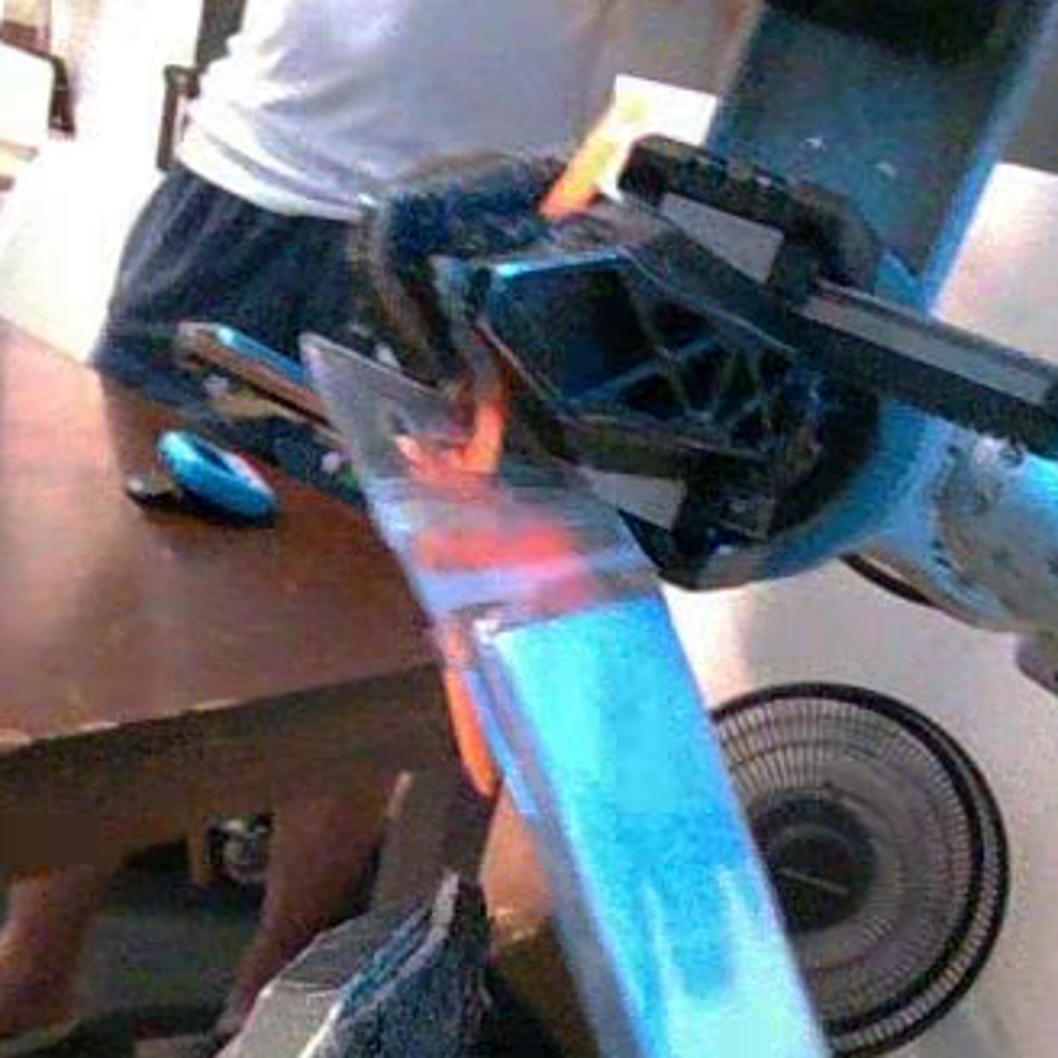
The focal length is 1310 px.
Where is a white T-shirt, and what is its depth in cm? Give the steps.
Position in the image: (382, 56)
Endpoints: (204, 77), (611, 77)
Apparent span = 611 - 204 = 407 px
Physical span ≈ 30.1 cm
Depth = focal length × physical span / apparent span = 1310 × 30.1 / 407 = 96.9 cm
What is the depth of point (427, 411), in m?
0.14
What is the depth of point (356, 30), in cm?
92.2
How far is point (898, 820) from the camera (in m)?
1.02
